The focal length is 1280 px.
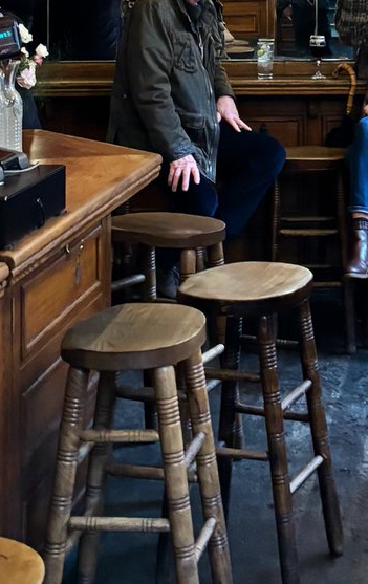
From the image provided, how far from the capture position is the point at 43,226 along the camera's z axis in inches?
97.3

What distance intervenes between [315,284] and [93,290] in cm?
196

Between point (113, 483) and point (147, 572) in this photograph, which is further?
point (113, 483)

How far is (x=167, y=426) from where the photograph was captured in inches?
101

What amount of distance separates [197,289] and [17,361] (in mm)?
562

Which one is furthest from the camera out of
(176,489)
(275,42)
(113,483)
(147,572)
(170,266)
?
(275,42)

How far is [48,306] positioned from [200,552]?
0.68 meters

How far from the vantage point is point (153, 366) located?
2562 mm

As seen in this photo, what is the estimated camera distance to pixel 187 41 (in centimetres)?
493

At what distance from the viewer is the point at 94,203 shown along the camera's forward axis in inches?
111

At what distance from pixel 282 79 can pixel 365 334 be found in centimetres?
123

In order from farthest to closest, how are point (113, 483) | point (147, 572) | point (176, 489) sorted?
point (113, 483)
point (147, 572)
point (176, 489)

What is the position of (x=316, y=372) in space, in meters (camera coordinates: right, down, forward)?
(0.34, 0.21, 3.25)

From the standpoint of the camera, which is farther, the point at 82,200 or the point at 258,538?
the point at 258,538

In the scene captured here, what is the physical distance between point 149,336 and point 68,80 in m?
3.52

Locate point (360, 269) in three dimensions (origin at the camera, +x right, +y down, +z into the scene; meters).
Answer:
(0.71, -0.09, 5.11)

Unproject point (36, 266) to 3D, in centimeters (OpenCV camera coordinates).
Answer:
(-29, -5, 253)

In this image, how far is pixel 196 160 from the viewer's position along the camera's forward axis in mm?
4992

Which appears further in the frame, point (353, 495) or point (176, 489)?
point (353, 495)

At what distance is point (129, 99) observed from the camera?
495 centimetres

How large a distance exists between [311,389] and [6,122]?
1000mm

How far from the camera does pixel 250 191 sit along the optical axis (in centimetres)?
529

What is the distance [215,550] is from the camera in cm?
283
